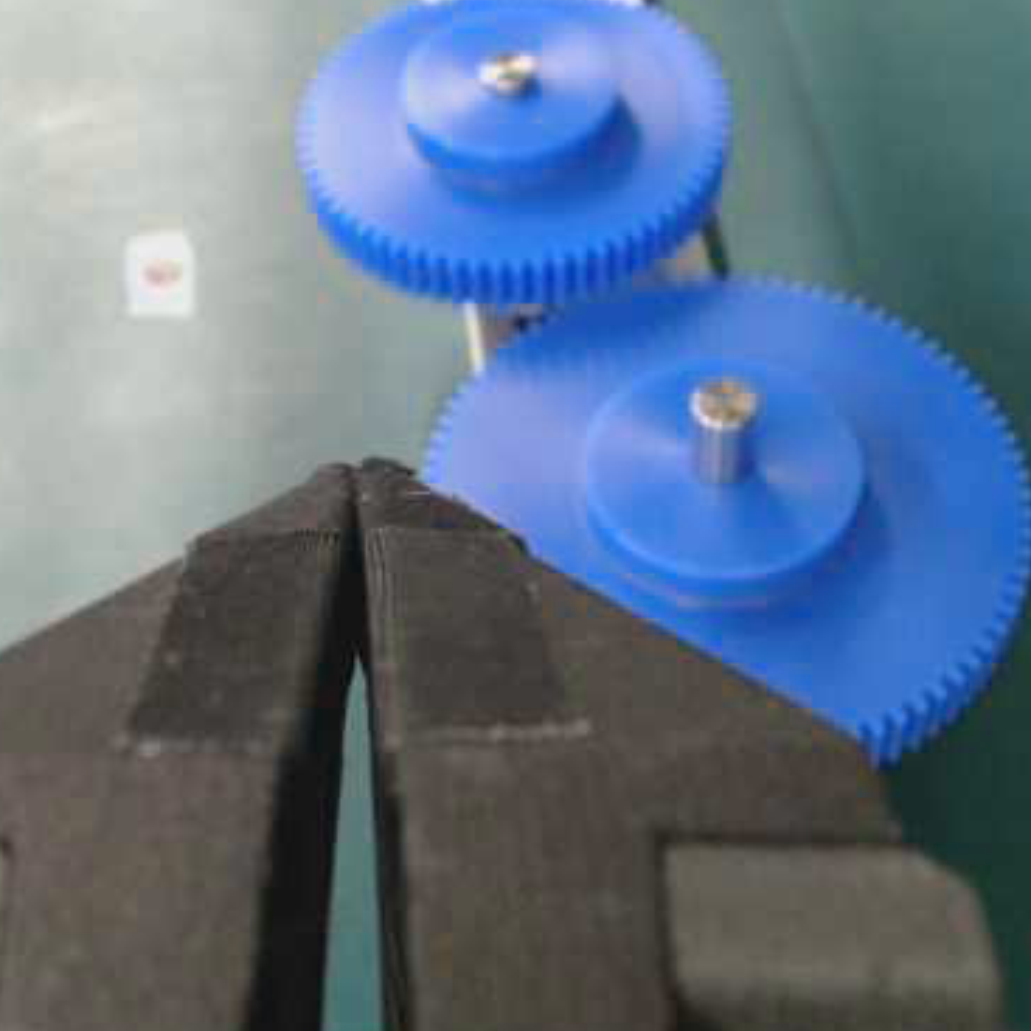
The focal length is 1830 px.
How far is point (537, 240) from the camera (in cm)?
38.5
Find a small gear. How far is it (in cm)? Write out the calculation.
Location: (509, 144)
Edge pixels: (299, 147), (726, 147)
Size in pixels = 726 - 299 = 427 px
Real size ≈ 9.5 cm
Depth = focal length × real size / size in pixels = 1830 × 9.5 / 427 = 40.7 cm
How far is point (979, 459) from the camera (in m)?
0.359
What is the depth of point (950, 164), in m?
0.479
